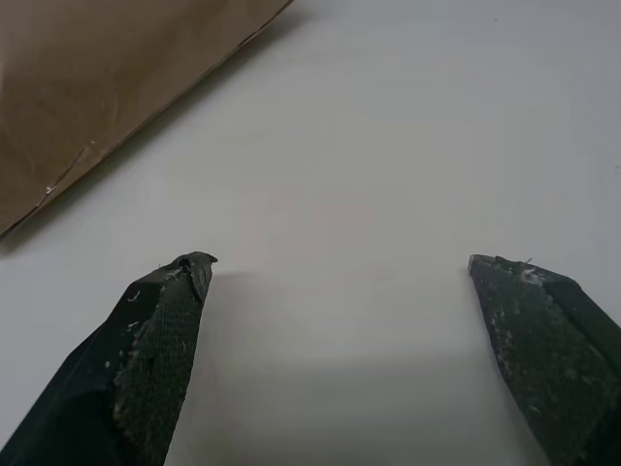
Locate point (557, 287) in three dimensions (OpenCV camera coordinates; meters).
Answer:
(0.046, 0.010, 0.071)

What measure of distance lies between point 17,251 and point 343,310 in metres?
0.11

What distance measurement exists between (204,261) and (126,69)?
8.7 cm

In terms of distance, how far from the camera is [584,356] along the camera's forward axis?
6.1 centimetres

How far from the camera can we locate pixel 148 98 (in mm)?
148

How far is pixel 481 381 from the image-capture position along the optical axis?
89 millimetres

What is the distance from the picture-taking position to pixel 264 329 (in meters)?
0.10

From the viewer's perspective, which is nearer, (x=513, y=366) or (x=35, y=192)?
(x=513, y=366)

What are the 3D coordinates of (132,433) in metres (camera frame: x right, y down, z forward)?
(-0.028, 0.032, 0.061)

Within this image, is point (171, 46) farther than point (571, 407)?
Yes

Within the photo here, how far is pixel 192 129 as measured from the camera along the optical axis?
166 mm

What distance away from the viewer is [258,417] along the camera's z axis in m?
0.09

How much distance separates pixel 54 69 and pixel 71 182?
37 mm

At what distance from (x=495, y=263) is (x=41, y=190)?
0.462 ft

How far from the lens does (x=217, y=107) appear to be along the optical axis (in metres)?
0.17

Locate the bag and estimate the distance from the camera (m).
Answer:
(116,77), 0.135 m

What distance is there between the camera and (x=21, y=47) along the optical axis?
114 mm
